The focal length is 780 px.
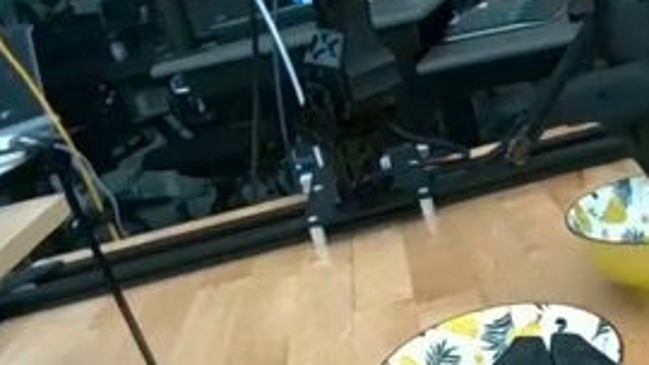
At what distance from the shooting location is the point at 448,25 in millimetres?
1447

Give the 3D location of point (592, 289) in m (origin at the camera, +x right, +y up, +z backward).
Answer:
(0.182, -0.072, -0.505)

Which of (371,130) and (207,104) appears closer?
(371,130)

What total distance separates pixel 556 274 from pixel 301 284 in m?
0.226

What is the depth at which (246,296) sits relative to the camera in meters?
0.678

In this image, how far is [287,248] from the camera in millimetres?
776

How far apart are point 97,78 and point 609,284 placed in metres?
3.319

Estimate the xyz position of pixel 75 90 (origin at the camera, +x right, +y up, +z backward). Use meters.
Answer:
(-1.020, 0.383, -3.583)

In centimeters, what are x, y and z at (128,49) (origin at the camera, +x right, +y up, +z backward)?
(-80.4, 56.0, -357.5)

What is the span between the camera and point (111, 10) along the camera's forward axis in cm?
354.3

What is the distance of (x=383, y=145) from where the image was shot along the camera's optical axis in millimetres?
771

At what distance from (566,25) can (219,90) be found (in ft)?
1.883

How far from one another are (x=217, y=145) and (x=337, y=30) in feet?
4.426

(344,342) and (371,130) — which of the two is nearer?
(344,342)

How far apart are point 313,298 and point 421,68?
0.673 m

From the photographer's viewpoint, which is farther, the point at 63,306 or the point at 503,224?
the point at 63,306

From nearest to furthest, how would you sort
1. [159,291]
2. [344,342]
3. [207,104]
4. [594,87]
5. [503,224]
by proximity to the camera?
[594,87] → [344,342] → [503,224] → [159,291] → [207,104]

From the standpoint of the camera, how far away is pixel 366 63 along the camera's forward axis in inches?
28.31

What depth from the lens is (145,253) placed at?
2.791 feet

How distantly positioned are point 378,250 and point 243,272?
130mm

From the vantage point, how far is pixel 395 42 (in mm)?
1213

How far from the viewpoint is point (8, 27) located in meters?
3.327

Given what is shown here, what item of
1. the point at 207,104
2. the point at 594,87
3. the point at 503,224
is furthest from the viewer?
the point at 207,104
